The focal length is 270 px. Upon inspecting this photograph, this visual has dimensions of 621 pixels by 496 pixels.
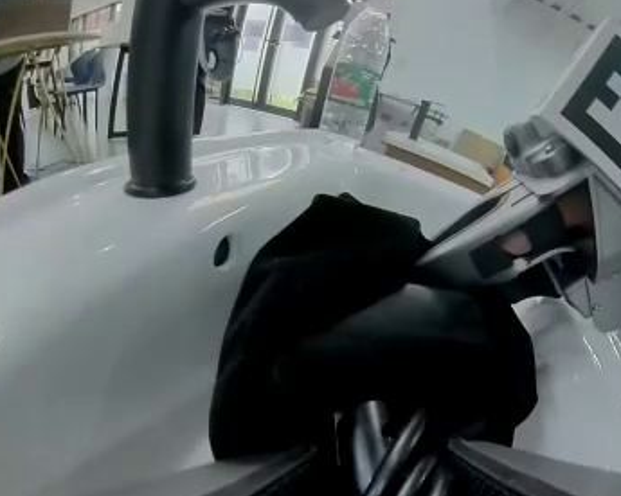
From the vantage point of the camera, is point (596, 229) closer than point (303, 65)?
Yes

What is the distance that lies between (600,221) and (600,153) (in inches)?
1.17

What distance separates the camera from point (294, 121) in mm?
3870

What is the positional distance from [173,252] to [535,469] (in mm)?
178

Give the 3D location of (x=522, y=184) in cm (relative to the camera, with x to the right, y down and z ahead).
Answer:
(11.8, -4.3, 12.8)

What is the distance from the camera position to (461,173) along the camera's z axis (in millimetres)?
837

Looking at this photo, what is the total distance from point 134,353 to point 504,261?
0.190 metres

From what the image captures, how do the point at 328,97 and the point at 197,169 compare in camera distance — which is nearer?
the point at 197,169

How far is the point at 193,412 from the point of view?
146 mm

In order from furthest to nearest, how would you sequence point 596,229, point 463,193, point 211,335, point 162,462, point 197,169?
1. point 463,193
2. point 197,169
3. point 211,335
4. point 162,462
5. point 596,229

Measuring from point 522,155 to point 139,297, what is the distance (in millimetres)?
213

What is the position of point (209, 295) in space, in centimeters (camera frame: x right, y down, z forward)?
(-6.1, 2.7, 16.5)

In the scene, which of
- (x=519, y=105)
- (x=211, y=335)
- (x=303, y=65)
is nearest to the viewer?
(x=211, y=335)

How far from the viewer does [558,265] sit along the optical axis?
0.123 meters

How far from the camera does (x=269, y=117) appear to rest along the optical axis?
380.4cm

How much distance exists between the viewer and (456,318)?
0.356ft

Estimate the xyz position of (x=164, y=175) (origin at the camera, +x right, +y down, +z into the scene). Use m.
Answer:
(-0.087, -0.045, 0.164)

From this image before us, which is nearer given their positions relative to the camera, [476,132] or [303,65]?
[476,132]

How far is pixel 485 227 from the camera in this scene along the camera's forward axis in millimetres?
123

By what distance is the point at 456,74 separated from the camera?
8.902 feet

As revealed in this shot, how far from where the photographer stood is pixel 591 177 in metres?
0.076

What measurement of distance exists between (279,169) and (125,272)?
168mm

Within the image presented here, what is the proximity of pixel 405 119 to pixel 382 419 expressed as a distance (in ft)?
11.421
